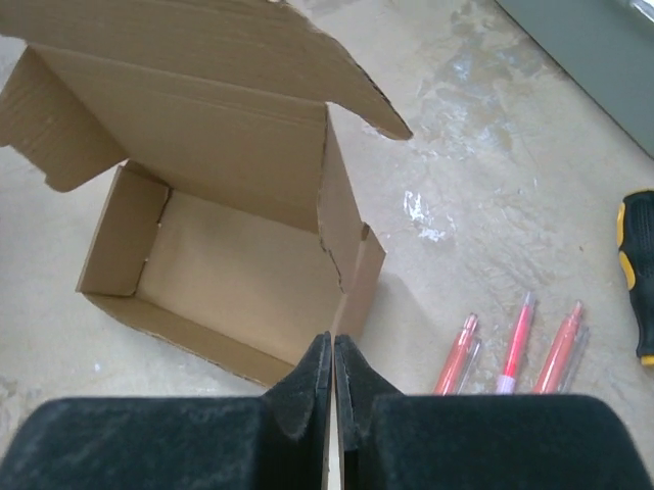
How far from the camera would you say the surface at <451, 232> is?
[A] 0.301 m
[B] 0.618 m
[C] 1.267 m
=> A
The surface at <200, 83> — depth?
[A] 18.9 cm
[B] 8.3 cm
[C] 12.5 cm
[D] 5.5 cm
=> A
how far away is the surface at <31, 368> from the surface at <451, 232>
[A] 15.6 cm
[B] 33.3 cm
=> B
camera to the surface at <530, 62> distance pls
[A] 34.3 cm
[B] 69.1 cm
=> A
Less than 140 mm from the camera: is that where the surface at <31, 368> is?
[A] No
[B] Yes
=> A
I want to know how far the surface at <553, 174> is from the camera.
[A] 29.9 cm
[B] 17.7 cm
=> A
